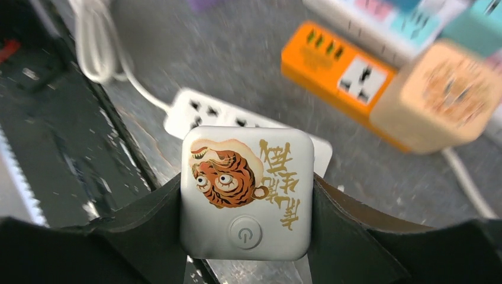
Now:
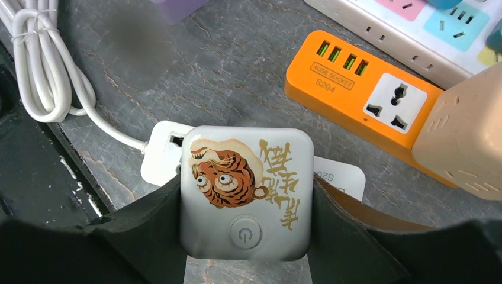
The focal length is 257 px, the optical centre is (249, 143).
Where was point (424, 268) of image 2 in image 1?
on the gripper
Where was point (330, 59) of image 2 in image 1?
[315, 46]
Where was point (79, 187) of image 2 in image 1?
[114, 133]
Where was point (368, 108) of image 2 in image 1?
[341, 84]
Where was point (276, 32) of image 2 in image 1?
[278, 24]
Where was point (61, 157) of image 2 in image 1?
[101, 109]
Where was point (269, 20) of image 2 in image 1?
[273, 14]
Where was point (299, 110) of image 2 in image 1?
[291, 85]
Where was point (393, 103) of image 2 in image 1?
[360, 81]
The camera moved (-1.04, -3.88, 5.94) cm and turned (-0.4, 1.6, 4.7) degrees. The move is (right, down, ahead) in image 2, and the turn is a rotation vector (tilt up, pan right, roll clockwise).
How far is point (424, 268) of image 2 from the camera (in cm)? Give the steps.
Same point in image 1: it moves with the camera, so can't triangulate
Estimated depth ≈ 4.4 cm
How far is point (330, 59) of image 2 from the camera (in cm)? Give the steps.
Same point in image 1: (315, 46)
Lens distortion: small
With the camera's turn undone = (315, 46) rotated by (0.4, -1.6, -4.7) degrees = (299, 40)
Disparity in x = 299 - 330 = -31 px
Pixels from centre = 299 - 249 = 50 px
Depth = (focal length × move right - pixels from centre × move ahead) / disparity = (257 × (-1.04) - 50 × 5.94) / (-31) = (-267.28 - 297) / (-31) = -564.28 / (-31) = 18.2 cm
